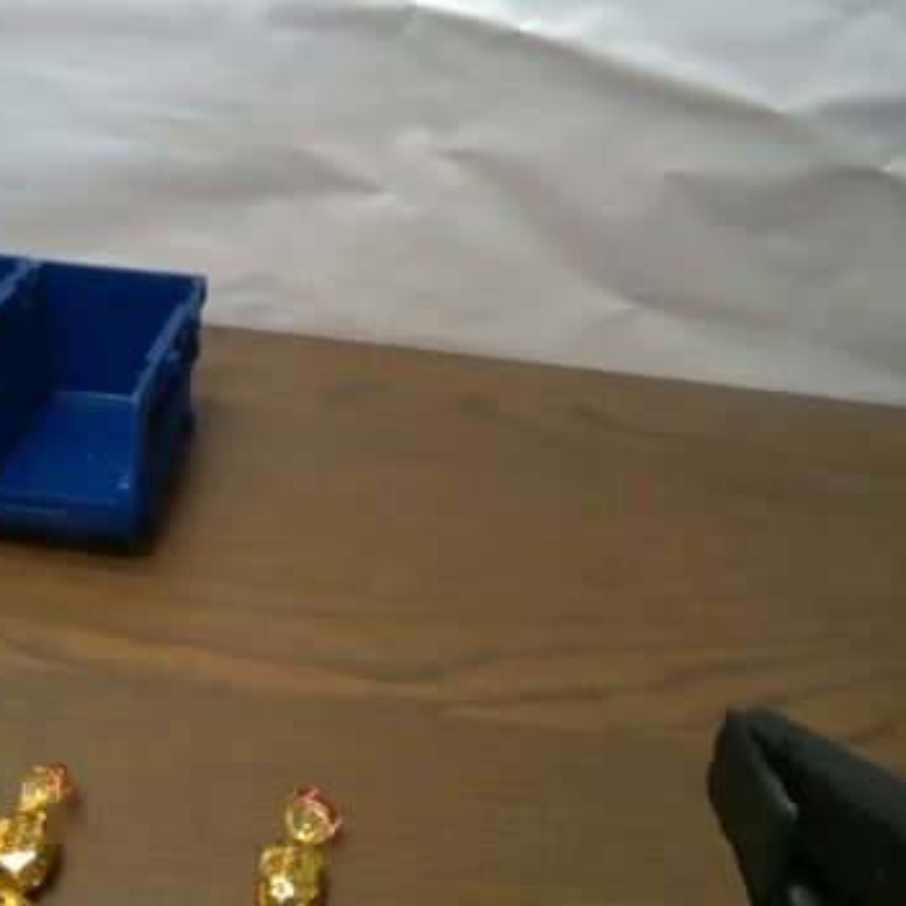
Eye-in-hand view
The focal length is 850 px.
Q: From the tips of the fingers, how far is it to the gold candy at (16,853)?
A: The gold candy at (16,853) lies roughly 0.193 meters from the fingertips.
